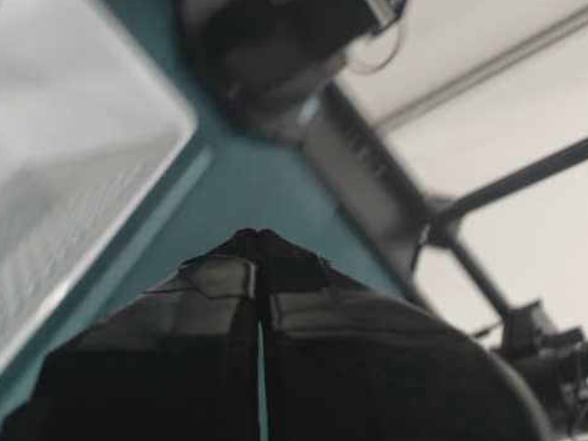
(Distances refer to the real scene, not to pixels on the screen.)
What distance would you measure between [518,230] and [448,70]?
0.319 meters

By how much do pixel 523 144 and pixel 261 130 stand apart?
69.3 centimetres

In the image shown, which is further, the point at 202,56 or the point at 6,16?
the point at 202,56

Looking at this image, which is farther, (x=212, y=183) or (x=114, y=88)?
(x=212, y=183)

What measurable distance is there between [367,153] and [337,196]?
9.9cm

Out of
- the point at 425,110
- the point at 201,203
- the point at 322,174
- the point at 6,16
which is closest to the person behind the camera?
the point at 6,16

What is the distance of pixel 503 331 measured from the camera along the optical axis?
0.889m

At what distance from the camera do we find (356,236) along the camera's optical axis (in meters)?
0.777

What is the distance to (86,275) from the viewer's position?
513 millimetres

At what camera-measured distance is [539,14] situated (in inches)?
45.47

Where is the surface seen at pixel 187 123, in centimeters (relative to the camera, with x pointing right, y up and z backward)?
(-6.3, 5.8, -47.2)

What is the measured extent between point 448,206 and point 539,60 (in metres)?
0.431

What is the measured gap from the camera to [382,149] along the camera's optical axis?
0.845m

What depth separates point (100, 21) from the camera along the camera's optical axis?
43.6 cm

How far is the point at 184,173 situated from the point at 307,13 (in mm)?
159

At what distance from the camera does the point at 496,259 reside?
1.403 m

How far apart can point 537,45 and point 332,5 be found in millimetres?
658

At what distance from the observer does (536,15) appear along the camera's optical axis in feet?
3.799

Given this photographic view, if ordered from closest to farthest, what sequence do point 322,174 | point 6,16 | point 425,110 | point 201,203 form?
point 6,16 < point 201,203 < point 322,174 < point 425,110

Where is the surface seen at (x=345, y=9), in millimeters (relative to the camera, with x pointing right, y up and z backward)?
(39, 163, -612)

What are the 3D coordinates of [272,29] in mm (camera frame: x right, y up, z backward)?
(-17, 155, -644)

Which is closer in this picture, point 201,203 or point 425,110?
point 201,203

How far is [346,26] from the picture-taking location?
2.038 feet
